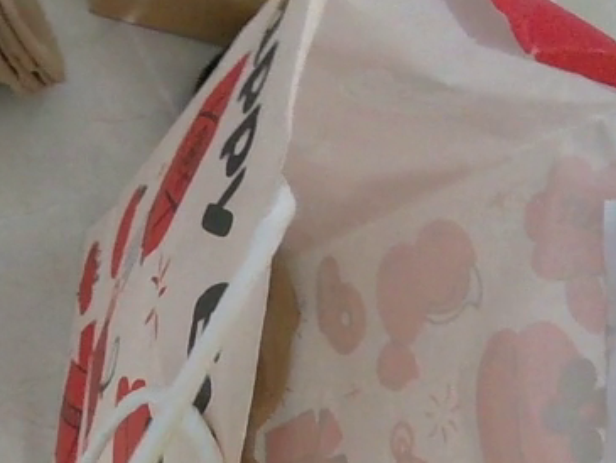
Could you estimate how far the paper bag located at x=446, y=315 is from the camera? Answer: 23.3 cm.
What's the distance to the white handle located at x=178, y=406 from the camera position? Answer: 9.3 cm.
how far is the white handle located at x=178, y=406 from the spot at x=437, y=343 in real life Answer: 15.6 cm.
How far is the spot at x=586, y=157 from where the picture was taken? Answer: 20.2 cm.
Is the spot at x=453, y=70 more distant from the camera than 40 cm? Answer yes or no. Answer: No.
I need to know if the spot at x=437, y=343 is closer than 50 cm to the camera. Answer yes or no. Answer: Yes.
